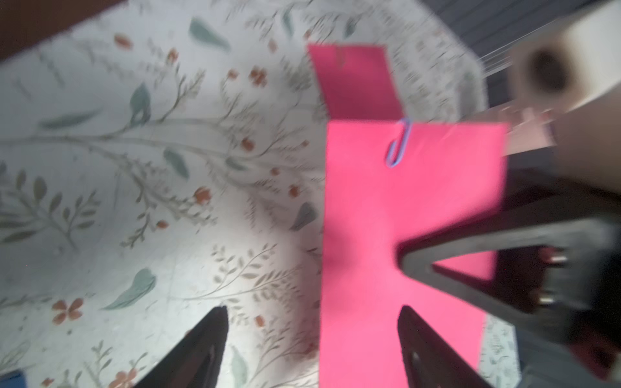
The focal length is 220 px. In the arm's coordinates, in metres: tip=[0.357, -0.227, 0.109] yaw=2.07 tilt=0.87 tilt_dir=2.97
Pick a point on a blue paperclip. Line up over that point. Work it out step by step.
Blue paperclip: pixel (399, 144)
Where the gripper would land: (240, 280)
Error right in the image ≈ 0.034 m
Error up in the image ≈ 0.073 m
Image right, in the arm's axes = (cos(yaw), sin(yaw)) = (cos(2.07), sin(2.07)) = (-0.479, 0.878)
Image up, in the arm's axes = (-sin(yaw), cos(yaw)) = (-0.878, -0.479)
Move = error right * image right + error up * image up = 0.034 * (-0.479, 0.878) + 0.073 * (-0.878, -0.479) = (-0.080, -0.005) m
Target = tip + move = (0.357, -0.227) + (-0.080, -0.005) = (0.277, -0.232) m
Length of the move = sqrt((-0.080)^2 + (-0.005)^2) = 0.080 m
Lined up before moving (within 0.02 m)? 0.080 >= 0.02, so no
